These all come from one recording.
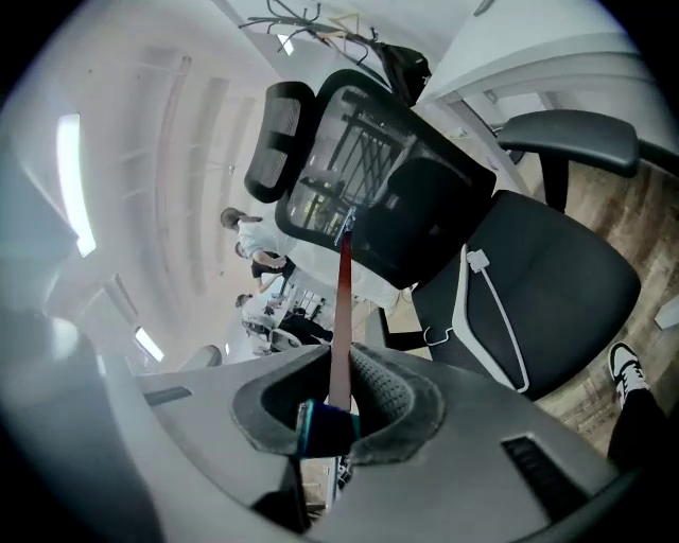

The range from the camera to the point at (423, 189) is 38 centimeters.
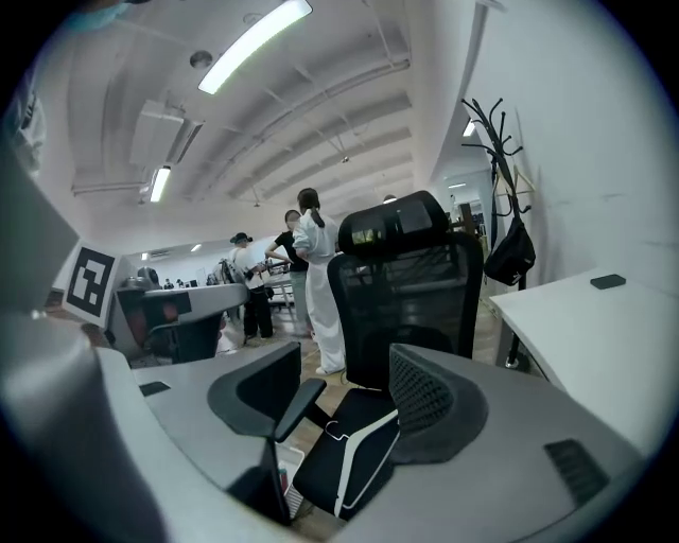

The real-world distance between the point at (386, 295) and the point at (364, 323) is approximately 13 centimeters.
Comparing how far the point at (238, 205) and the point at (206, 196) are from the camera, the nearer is the point at (206, 196).
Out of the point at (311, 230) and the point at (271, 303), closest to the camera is the point at (311, 230).
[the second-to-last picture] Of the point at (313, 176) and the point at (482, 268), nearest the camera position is the point at (482, 268).
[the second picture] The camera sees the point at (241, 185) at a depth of 412 centimeters.
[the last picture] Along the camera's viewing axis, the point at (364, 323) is 56 centimeters out.
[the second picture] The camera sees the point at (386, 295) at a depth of 54 centimeters.
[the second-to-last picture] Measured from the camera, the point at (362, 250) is 51 centimeters away.
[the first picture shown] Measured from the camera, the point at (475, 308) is 33 centimeters away.
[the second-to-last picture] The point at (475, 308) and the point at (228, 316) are 567 centimeters apart.
